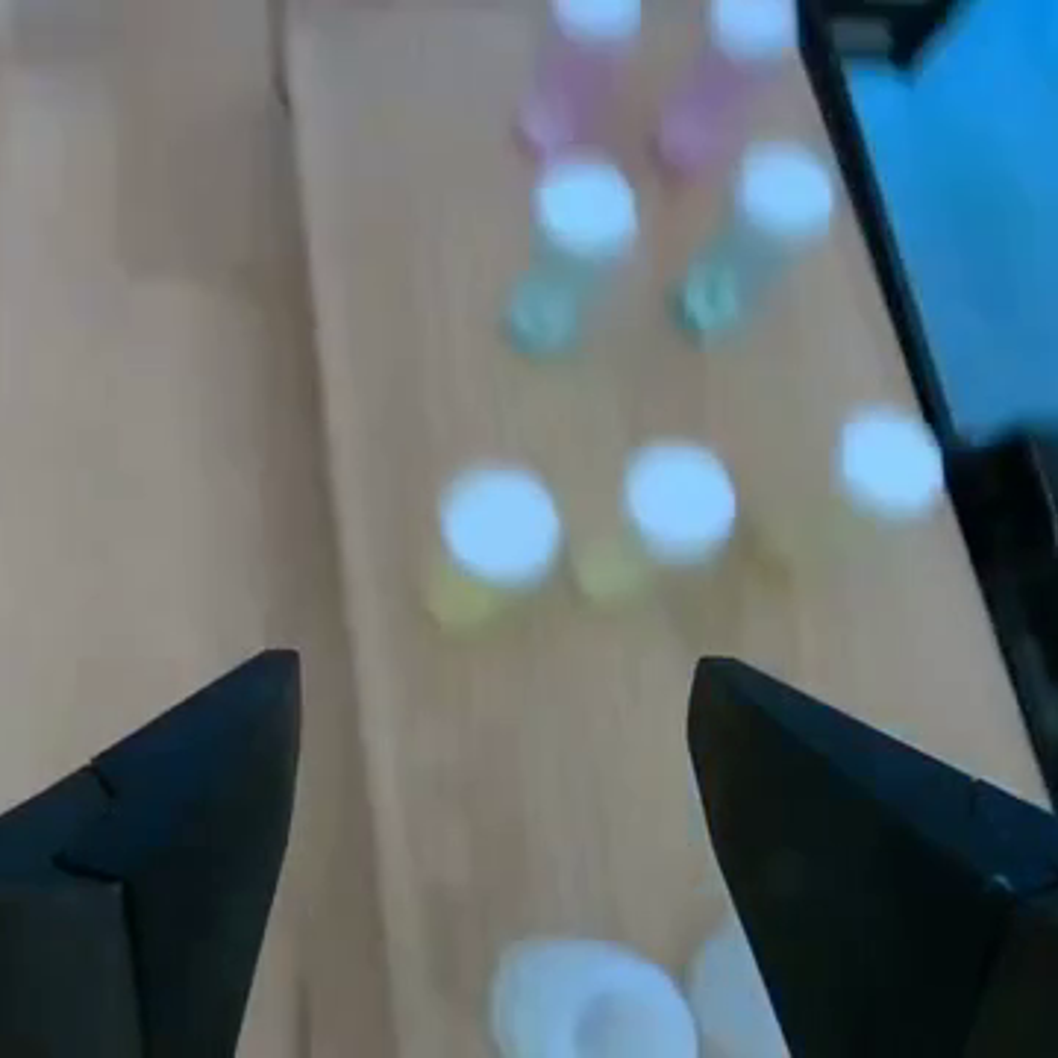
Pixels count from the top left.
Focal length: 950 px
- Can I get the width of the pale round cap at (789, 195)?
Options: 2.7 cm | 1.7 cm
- 2.7 cm
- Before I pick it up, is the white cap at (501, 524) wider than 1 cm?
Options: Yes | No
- Yes
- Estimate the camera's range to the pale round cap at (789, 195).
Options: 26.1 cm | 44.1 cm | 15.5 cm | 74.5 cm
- 26.1 cm
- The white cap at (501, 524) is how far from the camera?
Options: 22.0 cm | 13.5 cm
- 22.0 cm
